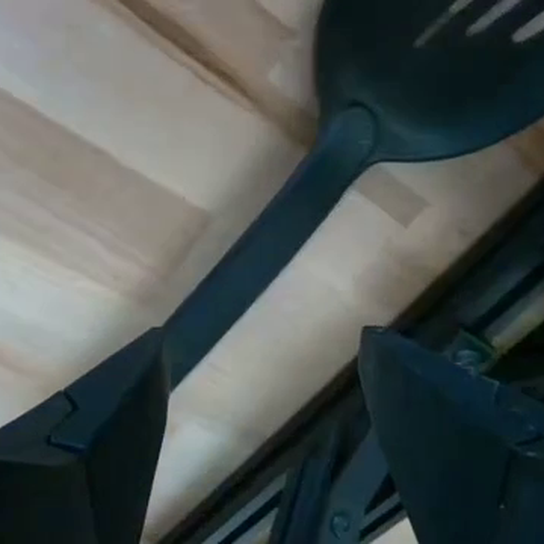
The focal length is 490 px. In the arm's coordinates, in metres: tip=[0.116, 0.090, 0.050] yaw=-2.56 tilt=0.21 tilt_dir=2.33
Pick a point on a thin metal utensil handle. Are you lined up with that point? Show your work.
Thin metal utensil handle: at (242, 274)
Going straight down, the gripper lands at: (255, 231)
Offset right in the picture ≈ -0.003 m
Offset up in the picture ≈ -0.016 m
Picture right, in the arm's axes = (cos(yaw), sin(yaw)) = (cos(-2.56), sin(-2.56)) = (-0.836, -0.549)
Picture up, in the arm's axes = (-sin(yaw), cos(yaw)) = (0.549, -0.836)
Move = offset right · picture right + offset up · picture up = -0.003 · (-0.836, -0.549) + (-0.016) · (0.549, -0.836) = (-0.006, 0.015) m
New position = tip + move = (0.116, 0.090) + (-0.006, 0.015) = (0.110, 0.105) m
Length of the move = √((-0.006)² + 0.015²) = 0.016 m
Lined up (within 0.02 m)? 0.016 < 0.02, so yes
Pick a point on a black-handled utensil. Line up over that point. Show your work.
Black-handled utensil: at (445, 73)
Going straight down, the gripper lands at: (255, 231)
Offset right in the picture ≈ 0.051 m
Offset up in the picture ≈ 0.048 m
Picture right, in the arm's axes = (cos(yaw), sin(yaw)) = (cos(-2.56), sin(-2.56)) = (-0.836, -0.549)
Picture up, in the arm's axes = (-sin(yaw), cos(yaw)) = (0.549, -0.836)
Move = offset right · picture right + offset up · picture up = 0.051 · (-0.836, -0.549) + 0.048 · (0.549, -0.836) = (-0.016, -0.068) m
New position = tip + move = (0.116, 0.090) + (-0.016, -0.068) = (0.100, 0.022) m
Length of the move = √((-0.016)² + (-0.068)²) = 0.070 m
Already lined up (within 0.02 m)? 0.070 ≥ 0.02, so no
